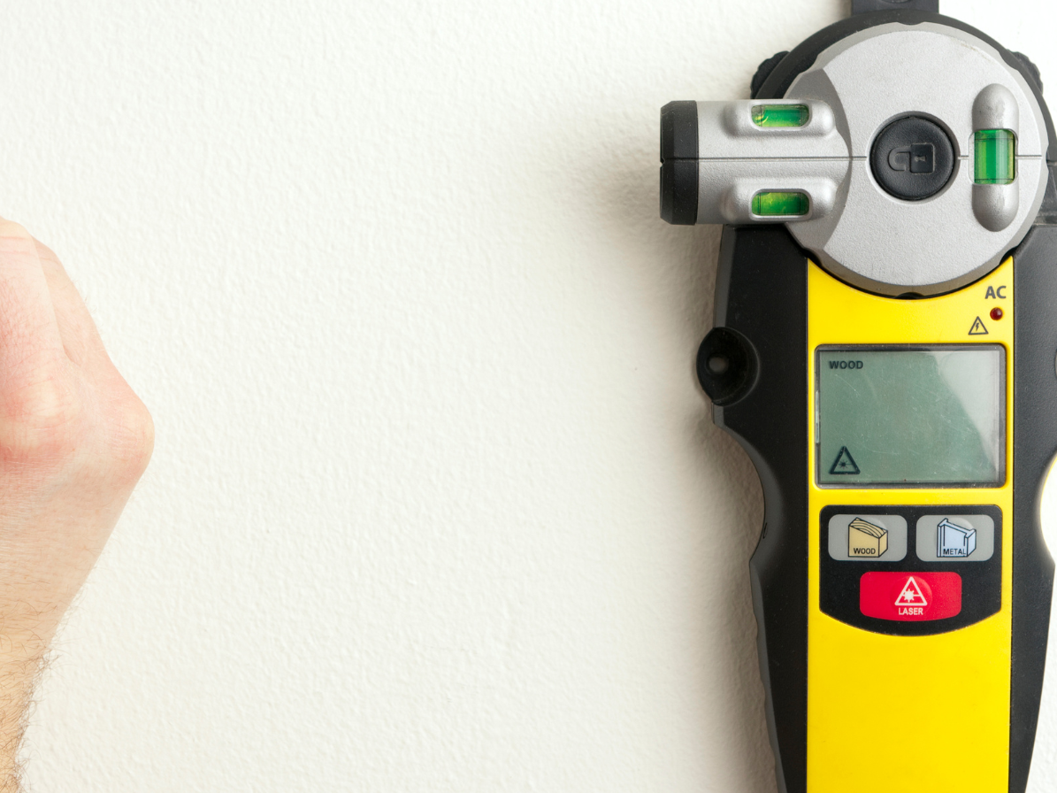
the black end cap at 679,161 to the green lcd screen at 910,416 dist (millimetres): 79
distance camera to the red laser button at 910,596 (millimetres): 239
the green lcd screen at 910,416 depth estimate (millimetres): 240
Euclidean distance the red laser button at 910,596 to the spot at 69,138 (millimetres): 230
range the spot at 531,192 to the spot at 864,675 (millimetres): 138
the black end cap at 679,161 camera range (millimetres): 234
